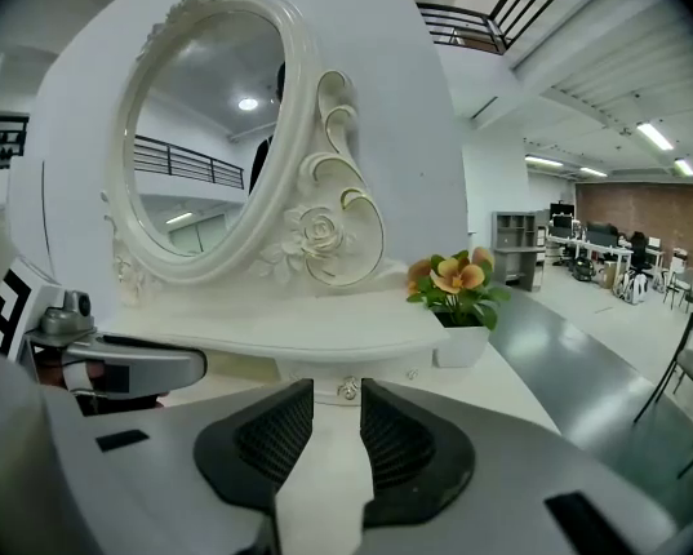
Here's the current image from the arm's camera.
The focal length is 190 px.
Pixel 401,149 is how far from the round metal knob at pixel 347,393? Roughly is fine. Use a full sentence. Going straight from the round metal knob at pixel 347,393 to pixel 401,149 covers 33 centimetres.
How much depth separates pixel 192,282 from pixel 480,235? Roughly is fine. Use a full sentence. The depth gap between pixel 192,282 and the farther pixel 480,235 is 247 centimetres.
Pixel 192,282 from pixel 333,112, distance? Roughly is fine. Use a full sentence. Measured point to point, pixel 192,282 and pixel 333,112 are 34 centimetres apart.
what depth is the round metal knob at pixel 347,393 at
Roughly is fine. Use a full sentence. The round metal knob at pixel 347,393 lies at roughly 18 centimetres from the camera.
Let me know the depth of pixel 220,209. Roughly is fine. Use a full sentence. Measured from the camera, pixel 220,209 is 379 centimetres away.
